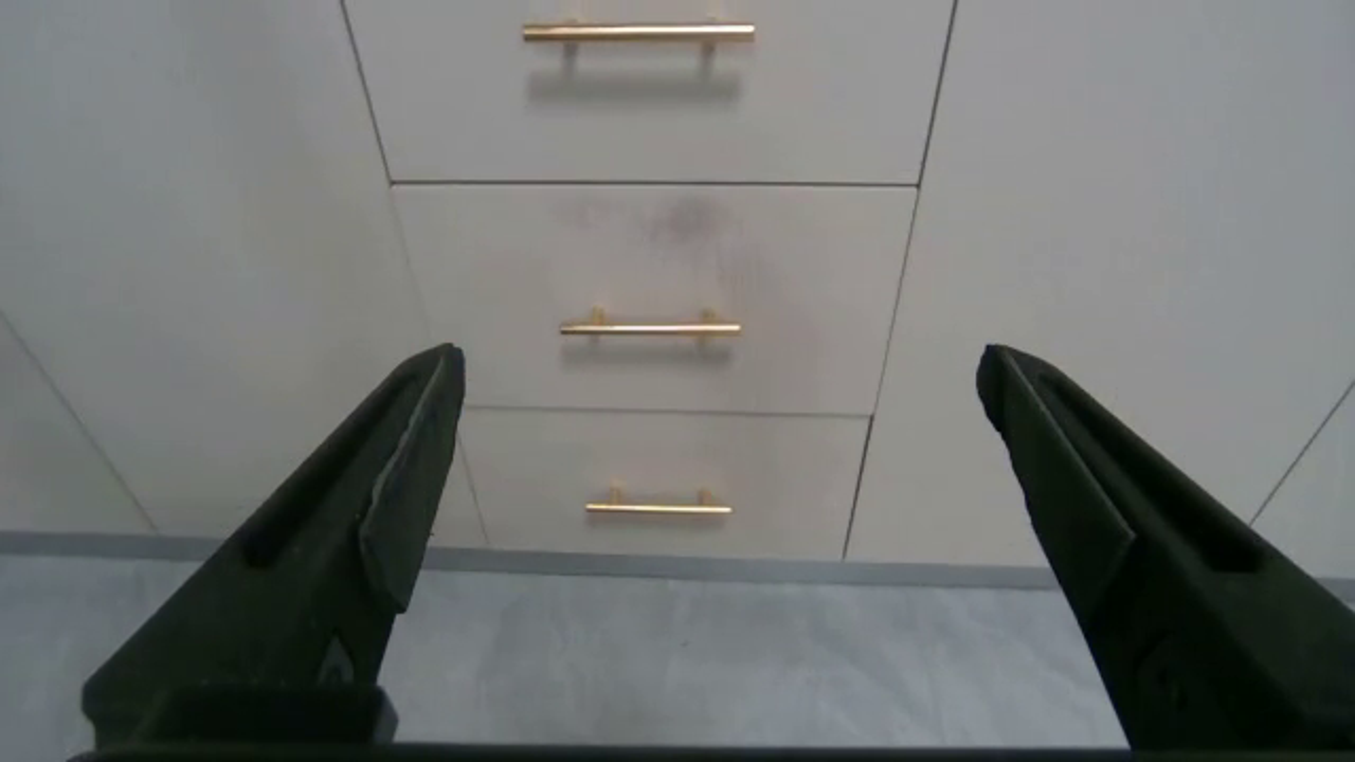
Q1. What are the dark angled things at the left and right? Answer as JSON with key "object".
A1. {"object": "gripper fingers"}

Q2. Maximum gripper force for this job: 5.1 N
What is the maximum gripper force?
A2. The maximum gripper force is 5.1 N.

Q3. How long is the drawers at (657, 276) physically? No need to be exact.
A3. 16 inches

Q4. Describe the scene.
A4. A gripper with two dark fingers faces a bank of pale cabinetry. Three fronts with horizontal metal bar handles are stacked in the middle, with plain panels on either side. A grey floor runs along the bottom.

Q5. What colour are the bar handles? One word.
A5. Gold

